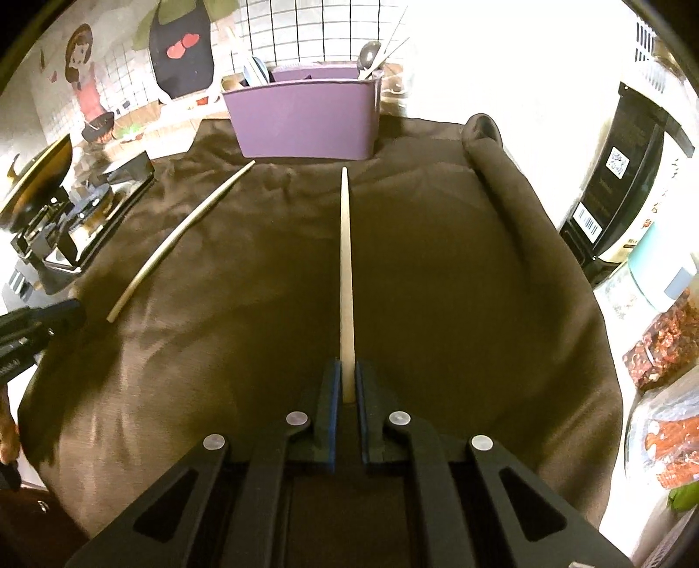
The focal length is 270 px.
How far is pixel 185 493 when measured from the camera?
4.7 centimetres

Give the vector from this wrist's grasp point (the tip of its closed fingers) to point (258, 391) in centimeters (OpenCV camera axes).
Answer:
(-5.2, 1.8, 1.2)

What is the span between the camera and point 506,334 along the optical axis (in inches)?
6.16

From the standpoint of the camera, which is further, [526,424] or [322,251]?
[322,251]

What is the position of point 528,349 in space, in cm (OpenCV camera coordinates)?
(12.0, 3.5, 14.7)

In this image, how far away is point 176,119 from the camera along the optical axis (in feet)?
1.243

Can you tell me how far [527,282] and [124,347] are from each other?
32.0 centimetres

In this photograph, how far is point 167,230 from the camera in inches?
9.04

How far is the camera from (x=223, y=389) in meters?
0.141

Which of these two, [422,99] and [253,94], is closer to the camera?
[253,94]

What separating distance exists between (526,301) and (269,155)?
32.7 centimetres

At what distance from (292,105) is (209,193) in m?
0.135

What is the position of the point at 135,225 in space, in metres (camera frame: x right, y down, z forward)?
(-0.250, -0.084, 0.235)

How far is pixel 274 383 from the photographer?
14.4 centimetres

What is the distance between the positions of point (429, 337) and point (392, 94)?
14.62 inches

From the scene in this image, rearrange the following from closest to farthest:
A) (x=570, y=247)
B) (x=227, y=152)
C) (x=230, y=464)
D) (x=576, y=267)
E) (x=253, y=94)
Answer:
1. (x=230, y=464)
2. (x=576, y=267)
3. (x=570, y=247)
4. (x=253, y=94)
5. (x=227, y=152)

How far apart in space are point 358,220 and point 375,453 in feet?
0.615

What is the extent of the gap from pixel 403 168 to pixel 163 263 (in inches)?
10.22

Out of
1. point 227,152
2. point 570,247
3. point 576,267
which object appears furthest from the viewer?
point 227,152

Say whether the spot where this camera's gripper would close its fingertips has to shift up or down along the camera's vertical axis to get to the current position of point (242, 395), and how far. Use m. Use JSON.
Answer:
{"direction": "down", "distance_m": 0.020}

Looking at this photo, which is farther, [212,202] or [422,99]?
[422,99]

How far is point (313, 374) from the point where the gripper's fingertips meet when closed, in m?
0.029

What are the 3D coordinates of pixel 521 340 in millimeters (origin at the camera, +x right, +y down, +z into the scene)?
(116, 29, 152)

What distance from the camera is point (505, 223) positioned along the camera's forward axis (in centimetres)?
20.9

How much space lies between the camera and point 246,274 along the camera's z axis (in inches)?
7.57

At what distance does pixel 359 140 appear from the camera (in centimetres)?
26.7

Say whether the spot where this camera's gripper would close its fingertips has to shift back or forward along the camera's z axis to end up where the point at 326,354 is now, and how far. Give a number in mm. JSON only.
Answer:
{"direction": "forward", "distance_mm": 26}
